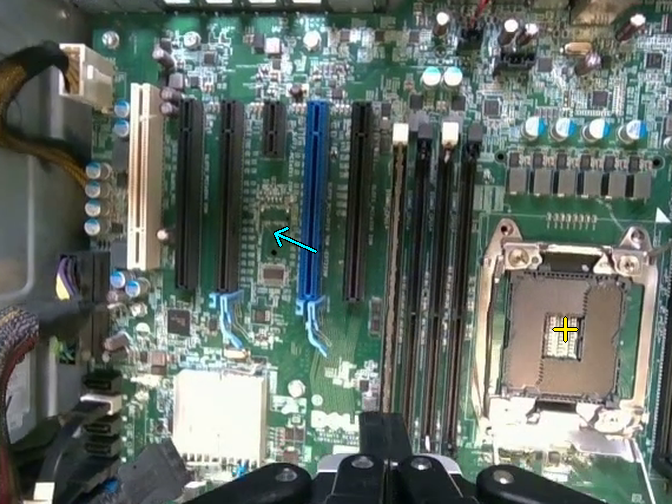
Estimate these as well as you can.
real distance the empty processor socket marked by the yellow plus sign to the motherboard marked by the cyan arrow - 142 millimeters
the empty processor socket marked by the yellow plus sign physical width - 48 millimeters
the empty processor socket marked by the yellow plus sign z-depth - 211 millimeters
